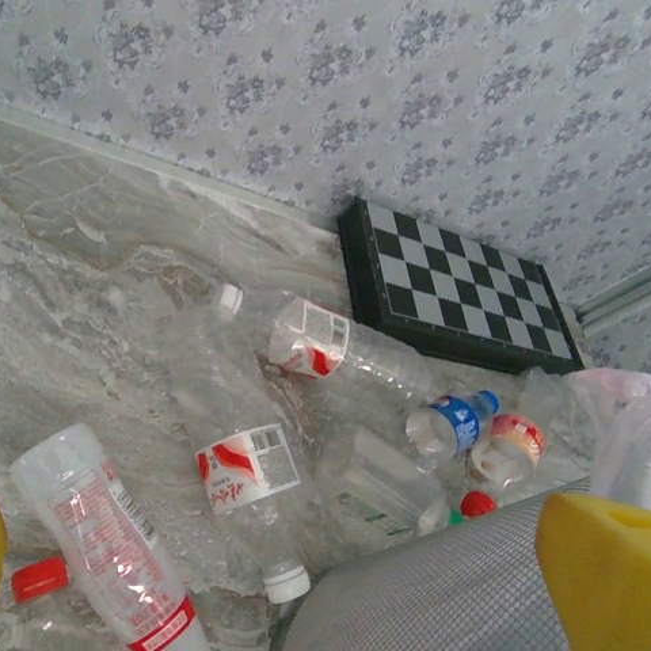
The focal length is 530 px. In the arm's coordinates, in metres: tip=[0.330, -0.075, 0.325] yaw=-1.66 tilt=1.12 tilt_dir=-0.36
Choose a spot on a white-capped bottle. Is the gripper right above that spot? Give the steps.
White-capped bottle: pixel (122, 568)
Going straight down, the gripper lands at: (20, 638)
Gap right in the image ≈ 0.043 m
Gap up in the image ≈ 0.035 m
Image right, in the arm's axes = (cos(yaw), sin(yaw)) = (cos(-1.66), sin(-1.66)) = (-0.089, -0.996)
Image up, in the arm's axes = (-sin(yaw), cos(yaw)) = (0.996, -0.089)
Move = gap right · image right + gap up · image up = 0.043 · (-0.089, -0.996) + 0.035 · (0.996, -0.089) = (0.031, -0.046) m
Target = tip + move = (0.330, -0.075) + (0.031, -0.046) = (0.361, -0.121) m
Distance to move = √(0.031² + (-0.046)²) = 0.055 m
Lined up (within 0.02 m)? 0.055 ≥ 0.02, so no
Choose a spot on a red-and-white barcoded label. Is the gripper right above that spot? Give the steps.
Red-and-white barcoded label: pixel (248, 467)
Going straight down, the gripper lands at: (20, 638)
Gap right in the image ≈ 0.121 m
Gap up in the image ≈ 0.108 m
Image right, in the arm's axes = (cos(yaw), sin(yaw)) = (cos(-1.66), sin(-1.66)) = (-0.089, -0.996)
Image up, in the arm's axes = (-sin(yaw), cos(yaw)) = (0.996, -0.089)
Move = gap right · image right + gap up · image up = 0.121 · (-0.089, -0.996) + 0.108 · (0.996, -0.089) = (0.097, -0.130) m
Target = tip + move = (0.330, -0.075) + (0.097, -0.130) = (0.427, -0.205) m
Distance to move = √(0.097² + (-0.130)²) = 0.162 m
Lined up (within 0.02 m)? 0.162 ≥ 0.02, so no
